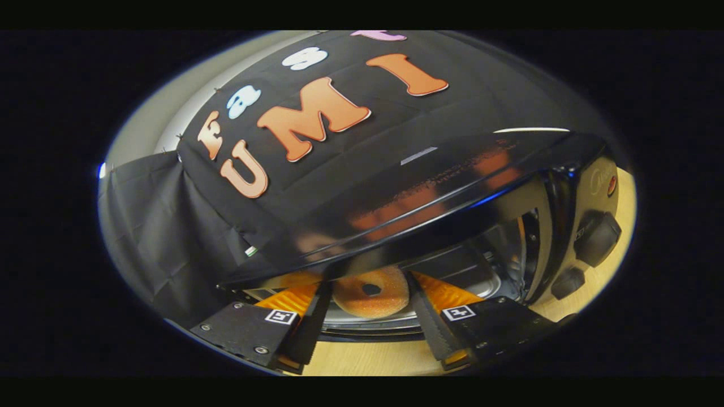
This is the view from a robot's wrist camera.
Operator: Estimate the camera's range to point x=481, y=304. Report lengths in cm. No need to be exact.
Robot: about 7 centimeters
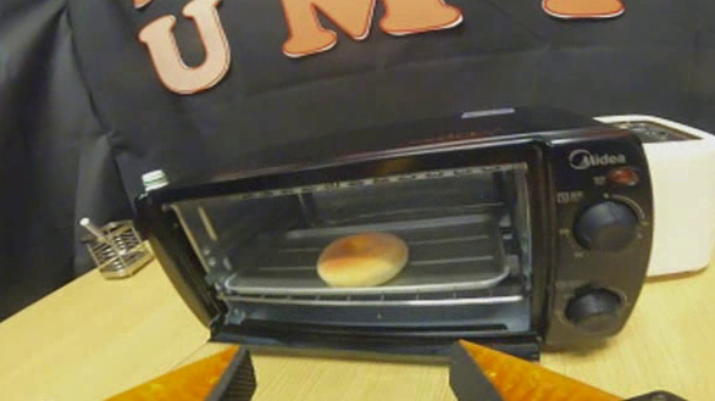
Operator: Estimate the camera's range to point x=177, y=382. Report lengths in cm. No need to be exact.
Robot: about 11 centimeters
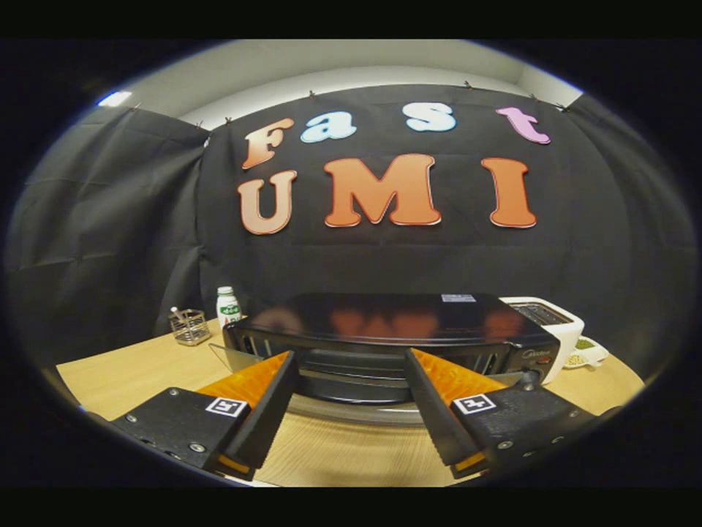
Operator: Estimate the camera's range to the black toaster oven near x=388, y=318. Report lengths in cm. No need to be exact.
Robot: about 30 centimeters
